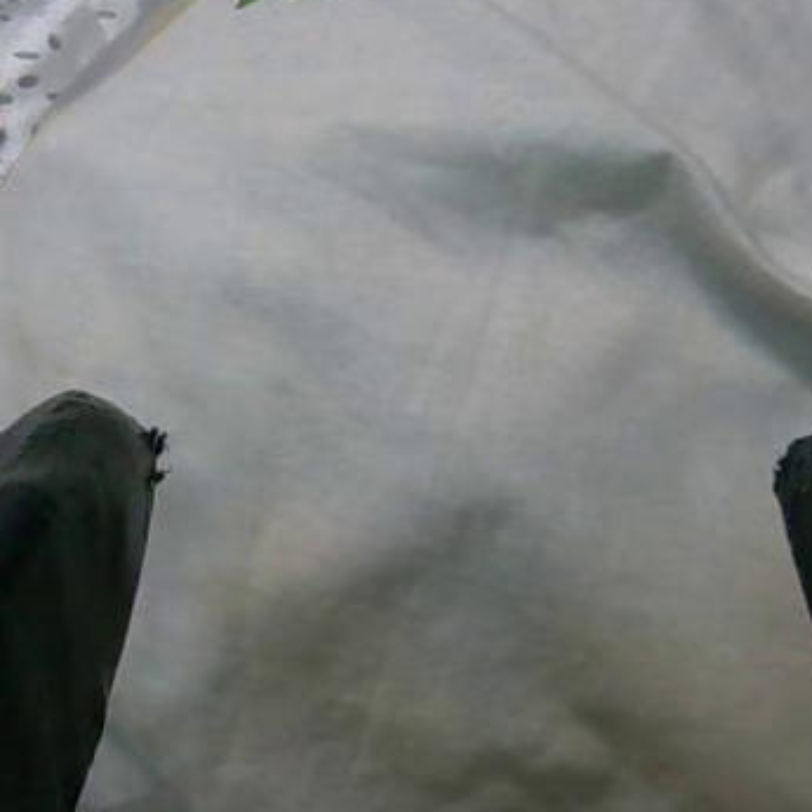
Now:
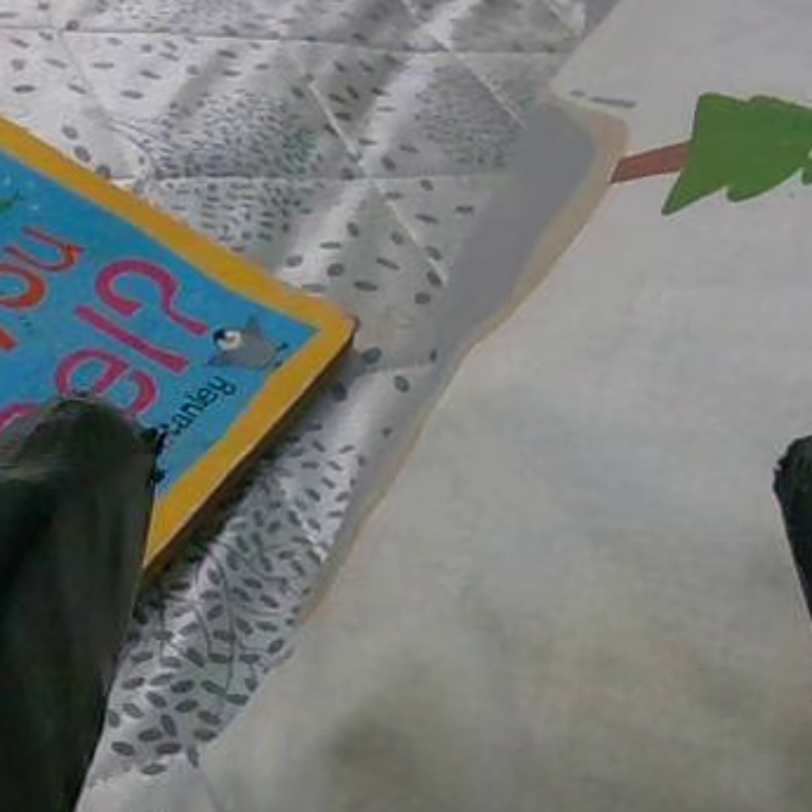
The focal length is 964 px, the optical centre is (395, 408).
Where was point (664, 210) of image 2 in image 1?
[238, 5]
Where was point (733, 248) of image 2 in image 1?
[274, 36]
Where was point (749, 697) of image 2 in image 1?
[205, 395]
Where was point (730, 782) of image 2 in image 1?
[186, 462]
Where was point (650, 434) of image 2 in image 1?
[167, 188]
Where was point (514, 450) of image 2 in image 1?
[62, 204]
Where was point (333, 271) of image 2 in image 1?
[24, 82]
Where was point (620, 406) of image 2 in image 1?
[149, 165]
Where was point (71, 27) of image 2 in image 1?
out of view
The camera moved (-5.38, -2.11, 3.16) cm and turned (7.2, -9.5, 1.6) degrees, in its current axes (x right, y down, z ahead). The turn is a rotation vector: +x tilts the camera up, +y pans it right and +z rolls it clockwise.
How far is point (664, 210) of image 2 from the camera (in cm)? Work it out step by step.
Match in image 1: (238, 5)
Lens distortion: small
With the camera's turn undone = (238, 5) rotated by (-7.2, 9.5, -1.6) degrees = (394, 147)
Disparity in x = 394 - 664 = -270 px
Pixels from centre = 394 - 395 = -1 px
Depth = (focal length * move right - pixels from centre * move ahead) / disparity = (964 * (-5.38) - (-1) * 3.16) / (-270) = (-5186.32 - (-3.16)) / (-270) = -5183.16 / (-270) = 19.2 cm
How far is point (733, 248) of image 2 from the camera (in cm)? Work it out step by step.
Match in image 1: (274, 36)
Lens distortion: small
With the camera's turn undone = (274, 36) rotated by (-7.2, 9.5, -1.6) degrees = (428, 173)
Disparity in x = 428 - 733 = -305 px
Pixels from centre = 428 - 395 = 33 px
Depth = (focal length * move right - pixels from centre * move ahead) / disparity = (964 * (-5.38) - 33 * 3.16) / (-305) = (-5186.32 - 104.28) / (-305) = -5290.6 / (-305) = 17.3 cm
